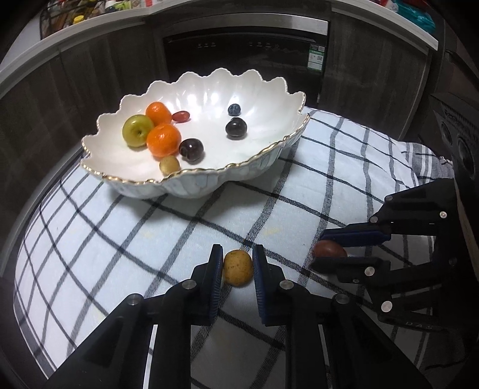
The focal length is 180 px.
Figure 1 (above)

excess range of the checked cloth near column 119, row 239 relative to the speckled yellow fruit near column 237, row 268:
3.1 centimetres
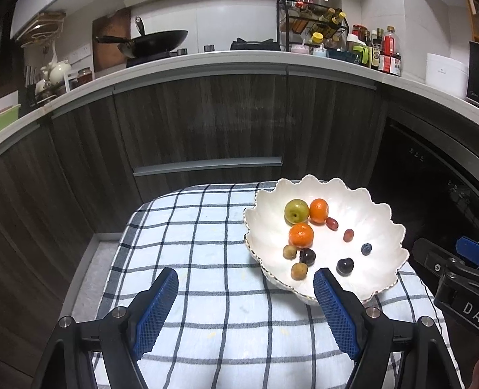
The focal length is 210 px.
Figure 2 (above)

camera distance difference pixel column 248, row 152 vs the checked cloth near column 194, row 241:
37.5 centimetres
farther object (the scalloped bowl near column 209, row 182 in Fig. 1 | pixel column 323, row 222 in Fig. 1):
pixel column 323, row 222 in Fig. 1
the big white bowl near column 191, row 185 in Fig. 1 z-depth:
12.3 centimetres
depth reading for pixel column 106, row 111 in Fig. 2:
59.7 centimetres
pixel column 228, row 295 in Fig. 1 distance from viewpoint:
12.6 centimetres
